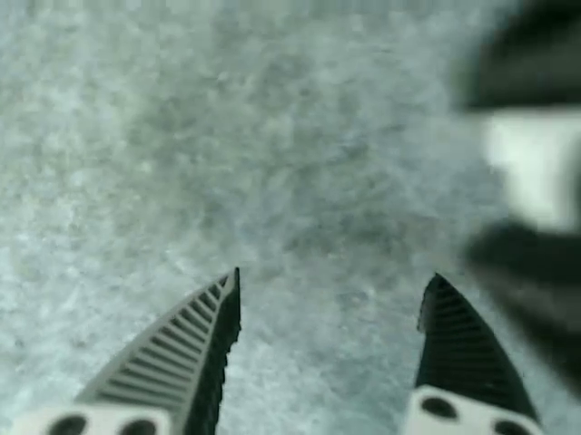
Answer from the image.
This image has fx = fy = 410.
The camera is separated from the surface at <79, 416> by 71 millimeters.
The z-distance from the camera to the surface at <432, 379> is 82 millimeters.
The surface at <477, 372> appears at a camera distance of 83 millimeters.
